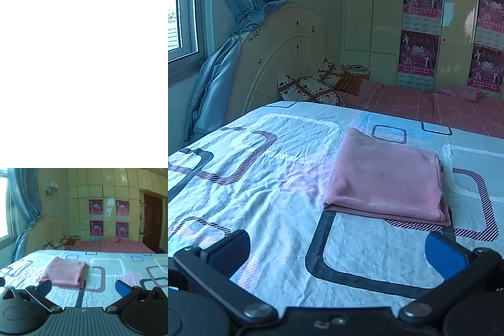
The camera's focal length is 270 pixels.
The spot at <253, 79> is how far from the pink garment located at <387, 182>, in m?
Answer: 0.955
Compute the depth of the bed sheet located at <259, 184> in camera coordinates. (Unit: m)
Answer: 0.562
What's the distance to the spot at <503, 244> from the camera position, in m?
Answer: 0.438
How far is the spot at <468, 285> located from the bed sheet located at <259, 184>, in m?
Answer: 0.534
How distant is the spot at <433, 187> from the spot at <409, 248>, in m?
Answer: 0.148
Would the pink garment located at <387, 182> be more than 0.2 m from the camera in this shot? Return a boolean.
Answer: true
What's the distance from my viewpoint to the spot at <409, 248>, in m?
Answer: 0.444
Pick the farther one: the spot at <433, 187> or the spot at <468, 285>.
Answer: spot at <433, 187>
